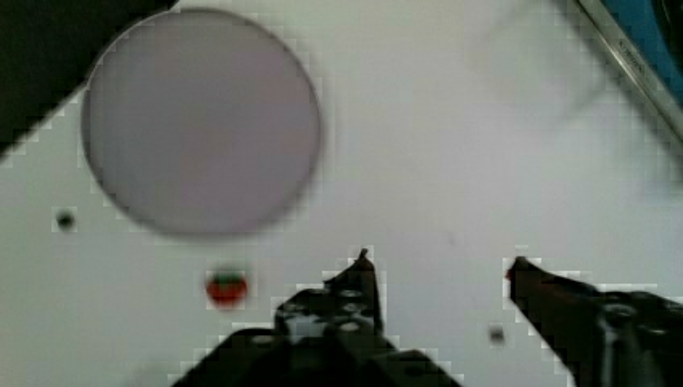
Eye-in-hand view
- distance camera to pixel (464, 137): 53.4 centimetres
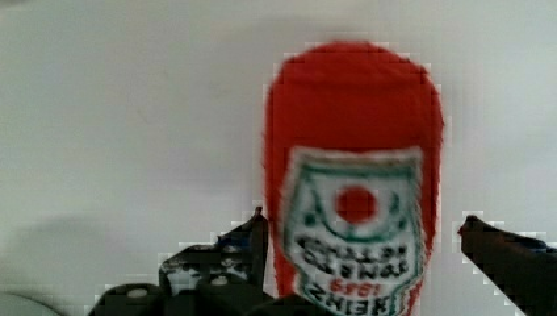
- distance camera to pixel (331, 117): 15.2 centimetres
